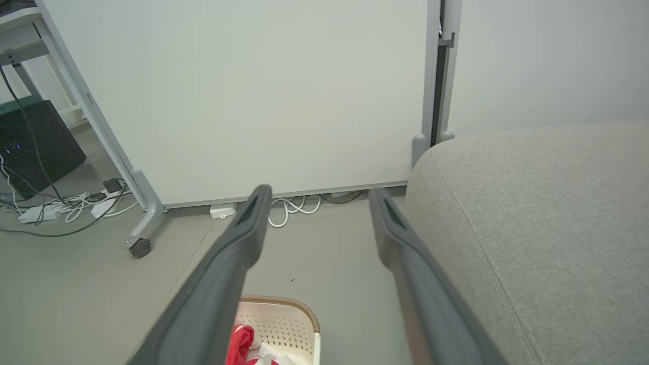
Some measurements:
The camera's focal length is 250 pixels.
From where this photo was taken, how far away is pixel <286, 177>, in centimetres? Its depth is about 83.9 cm.
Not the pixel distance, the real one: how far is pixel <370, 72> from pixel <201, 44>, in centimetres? About 44.4 cm apart.
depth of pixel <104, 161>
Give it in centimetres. It's about 163.7 cm away.
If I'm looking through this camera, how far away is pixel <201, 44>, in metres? Around 0.627 m.
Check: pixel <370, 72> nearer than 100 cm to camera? yes
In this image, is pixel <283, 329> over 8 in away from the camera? yes
